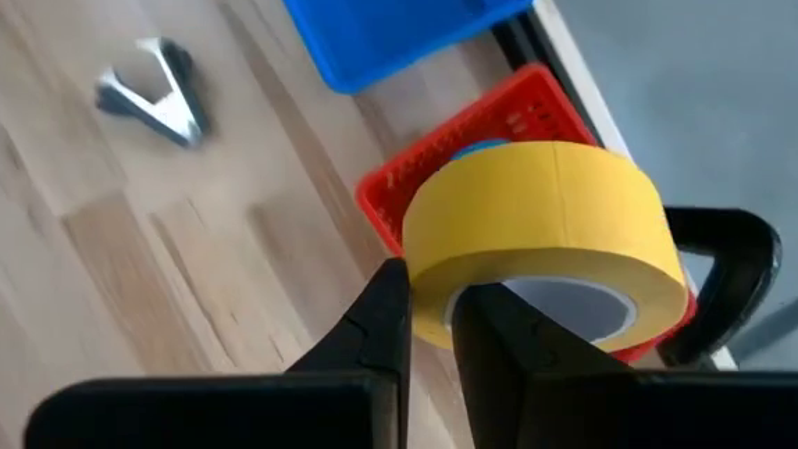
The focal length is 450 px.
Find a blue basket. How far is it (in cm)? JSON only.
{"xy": [385, 3], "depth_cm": 26.1}
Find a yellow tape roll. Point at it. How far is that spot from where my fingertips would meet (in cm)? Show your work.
Where the fingertips would meet: at (437, 276), depth ≈ 10.9 cm
Yellow tape roll: at (537, 214), depth ≈ 8.2 cm
Forward = object depth − fingertip depth = 8.2 − 10.9 = -2.7 cm
Right of the fingertips ≈ 1.6 cm
Down from the fingertips ≈ -1.6 cm
Distance = √(forward² + right² + down²) = √((-2.7)² + 1.6² + (-1.6)²) = 3.5 cm
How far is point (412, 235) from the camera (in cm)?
9.8
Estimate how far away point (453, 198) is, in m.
0.092
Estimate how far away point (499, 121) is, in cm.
21.9
